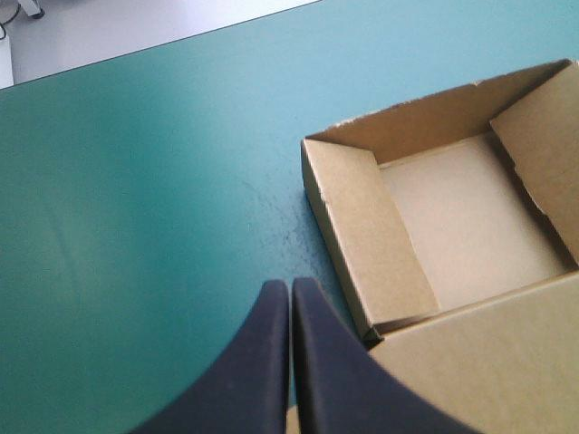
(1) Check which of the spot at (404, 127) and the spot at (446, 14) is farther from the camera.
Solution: the spot at (446, 14)
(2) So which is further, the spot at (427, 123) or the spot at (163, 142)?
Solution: the spot at (163, 142)
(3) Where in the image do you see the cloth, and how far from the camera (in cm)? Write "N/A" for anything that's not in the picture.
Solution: N/A
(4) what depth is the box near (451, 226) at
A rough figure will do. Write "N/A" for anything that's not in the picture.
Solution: 48 centimetres
